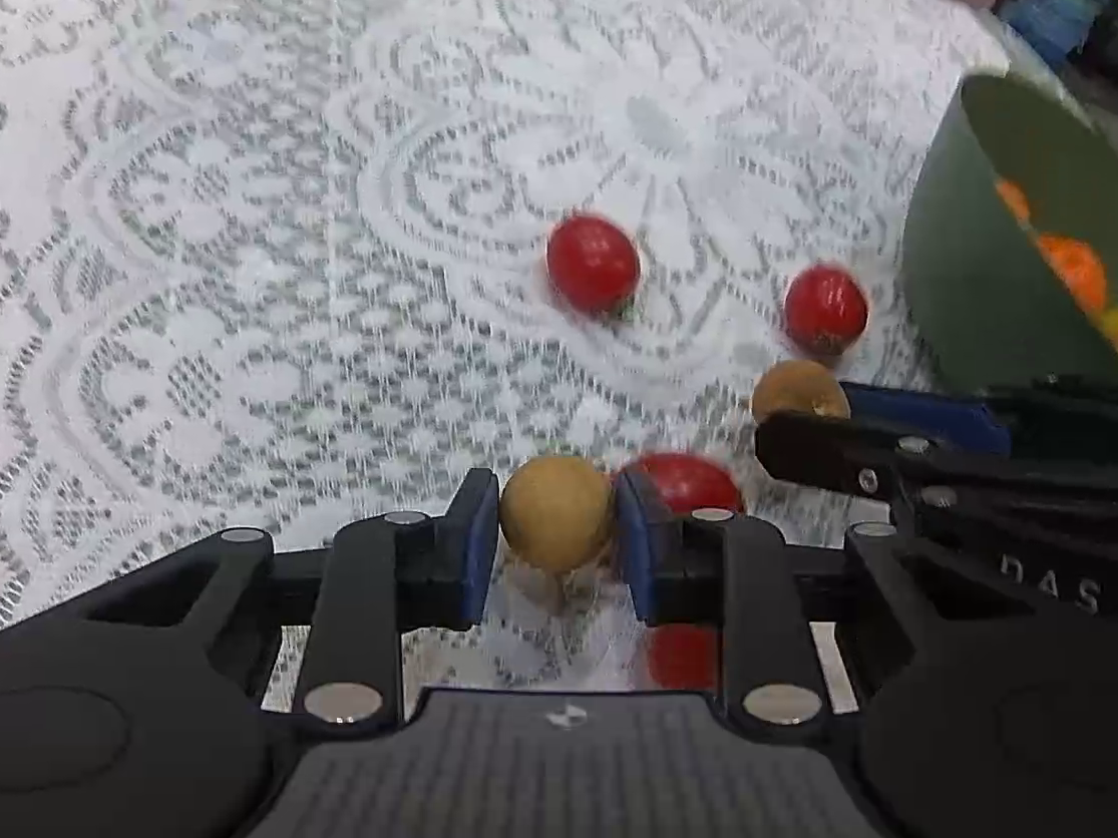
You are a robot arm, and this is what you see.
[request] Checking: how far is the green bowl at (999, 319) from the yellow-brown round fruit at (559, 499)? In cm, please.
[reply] about 17 cm
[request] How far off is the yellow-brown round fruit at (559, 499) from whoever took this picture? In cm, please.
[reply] about 14 cm
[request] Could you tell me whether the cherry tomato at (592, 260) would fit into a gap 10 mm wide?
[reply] no
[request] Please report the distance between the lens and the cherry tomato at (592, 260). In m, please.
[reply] about 0.22 m
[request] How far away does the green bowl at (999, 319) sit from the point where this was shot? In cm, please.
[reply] about 22 cm
